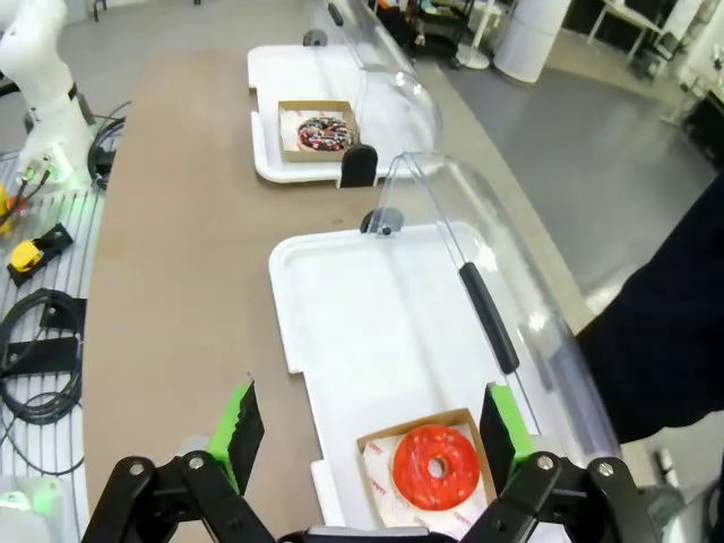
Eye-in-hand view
Question: How much further from the lens than the point at x=167, y=508 is the point at x=601, y=110?
Answer: Approx. 292.4 centimeters

Question: How much further from the lens than the point at x=541, y=316 is the point at x=326, y=177?
Answer: Approx. 26.0 centimeters

Question: How much further from the lens than the point at x=535, y=312 is the point at x=234, y=294?
Answer: Approx. 15.8 centimeters

Question: Is the point at x=294, y=45 more distant from the camera than 50 centimeters? (Y/N)
Answer: Y

Question: What's the straight distance from the point at x=601, y=110 over to the point at x=535, y=312?
Answer: Approx. 368.0 centimeters

Question: How far is the point at x=167, y=508 from the point at x=326, y=177?
Answer: Approx. 55.2 centimeters

